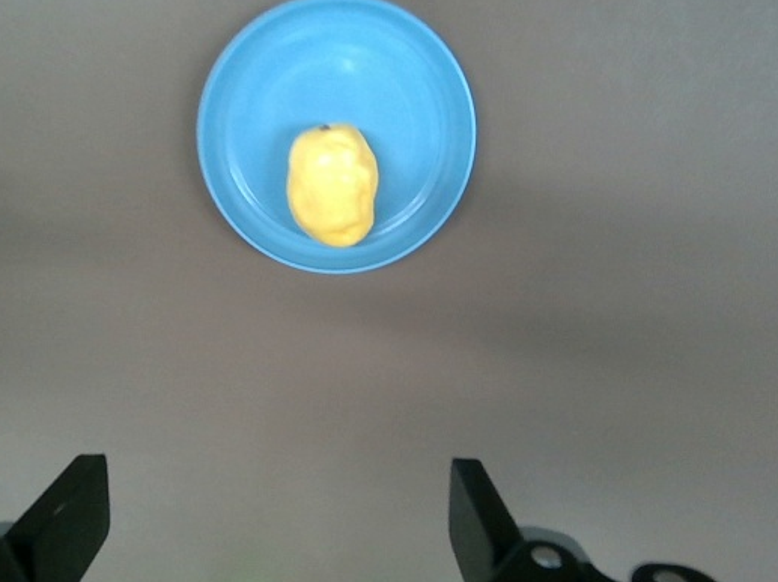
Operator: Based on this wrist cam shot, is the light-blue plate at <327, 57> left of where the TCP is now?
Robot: No.
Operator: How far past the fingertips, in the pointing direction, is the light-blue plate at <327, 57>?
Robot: 272 millimetres.
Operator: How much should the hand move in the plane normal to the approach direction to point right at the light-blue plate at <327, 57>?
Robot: Right 17 millimetres / up 173 millimetres.
